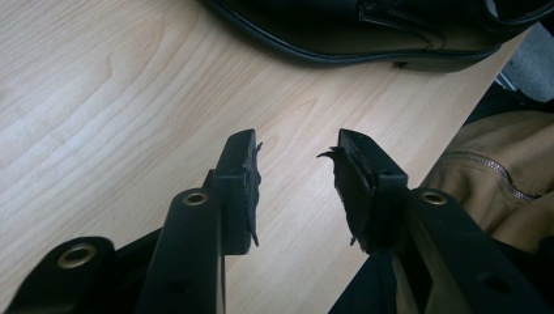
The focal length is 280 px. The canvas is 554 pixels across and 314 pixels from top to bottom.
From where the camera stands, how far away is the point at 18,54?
19.5cm

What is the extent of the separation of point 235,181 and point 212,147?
14.6cm

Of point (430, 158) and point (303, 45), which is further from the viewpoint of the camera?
point (430, 158)

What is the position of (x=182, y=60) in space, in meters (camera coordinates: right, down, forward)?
(-0.075, -0.076, 0.222)

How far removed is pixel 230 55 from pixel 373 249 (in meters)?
0.196

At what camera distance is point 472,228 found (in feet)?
0.210

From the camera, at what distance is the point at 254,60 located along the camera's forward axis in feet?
0.780

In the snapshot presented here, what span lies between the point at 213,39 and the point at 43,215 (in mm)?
175

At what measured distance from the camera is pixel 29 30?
0.198 m

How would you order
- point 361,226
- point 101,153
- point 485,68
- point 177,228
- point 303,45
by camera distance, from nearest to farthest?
point 177,228, point 361,226, point 101,153, point 303,45, point 485,68

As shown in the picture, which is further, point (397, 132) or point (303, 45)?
point (397, 132)

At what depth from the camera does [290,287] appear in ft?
0.726

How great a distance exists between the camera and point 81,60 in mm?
204

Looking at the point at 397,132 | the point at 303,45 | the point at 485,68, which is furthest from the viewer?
the point at 485,68

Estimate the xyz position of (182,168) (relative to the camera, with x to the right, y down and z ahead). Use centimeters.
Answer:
(-7.1, 0.8, 21.2)

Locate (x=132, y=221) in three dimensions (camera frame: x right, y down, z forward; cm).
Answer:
(-10.2, 4.5, 19.9)

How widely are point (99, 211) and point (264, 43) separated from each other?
0.177 m

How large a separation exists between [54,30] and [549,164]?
0.466 meters

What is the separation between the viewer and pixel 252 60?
9.36 inches

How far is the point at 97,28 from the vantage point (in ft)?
0.687

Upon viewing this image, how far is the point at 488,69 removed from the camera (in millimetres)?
307

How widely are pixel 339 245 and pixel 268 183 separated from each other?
0.079 metres

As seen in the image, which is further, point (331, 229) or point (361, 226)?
point (331, 229)
